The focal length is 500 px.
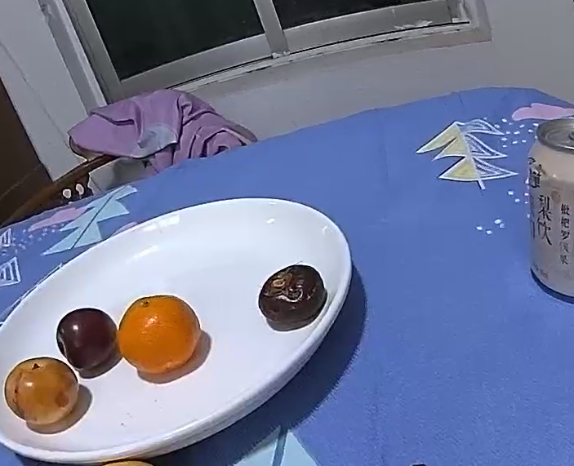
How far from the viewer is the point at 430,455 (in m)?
0.198

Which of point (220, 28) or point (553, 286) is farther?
point (220, 28)

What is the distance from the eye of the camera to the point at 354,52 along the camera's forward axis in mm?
1324

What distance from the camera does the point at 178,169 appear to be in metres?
0.610

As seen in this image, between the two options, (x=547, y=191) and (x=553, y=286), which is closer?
(x=547, y=191)

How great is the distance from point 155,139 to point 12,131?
58.9 centimetres

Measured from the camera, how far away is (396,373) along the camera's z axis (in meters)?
0.248

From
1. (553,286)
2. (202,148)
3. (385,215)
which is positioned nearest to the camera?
(553,286)

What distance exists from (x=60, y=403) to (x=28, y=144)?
1430 mm

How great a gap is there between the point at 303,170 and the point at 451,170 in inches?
6.01

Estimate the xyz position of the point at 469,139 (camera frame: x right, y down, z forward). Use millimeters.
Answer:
(173, -94, 456)

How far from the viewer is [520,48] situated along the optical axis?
1.246m

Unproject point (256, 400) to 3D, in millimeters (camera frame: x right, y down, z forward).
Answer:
(-13, 76, 220)

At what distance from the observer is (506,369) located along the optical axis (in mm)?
230

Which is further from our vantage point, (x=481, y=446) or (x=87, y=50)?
(x=87, y=50)

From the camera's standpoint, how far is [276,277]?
0.967 feet

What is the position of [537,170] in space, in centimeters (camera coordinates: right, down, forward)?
(13.4, -3.9, 24.6)

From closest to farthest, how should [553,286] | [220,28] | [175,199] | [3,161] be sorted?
[553,286] → [175,199] → [3,161] → [220,28]

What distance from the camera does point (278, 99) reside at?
1.408 meters

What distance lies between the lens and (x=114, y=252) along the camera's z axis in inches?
16.03

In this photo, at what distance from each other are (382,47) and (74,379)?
126.3 cm

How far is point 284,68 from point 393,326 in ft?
3.955

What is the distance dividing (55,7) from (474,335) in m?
1.528
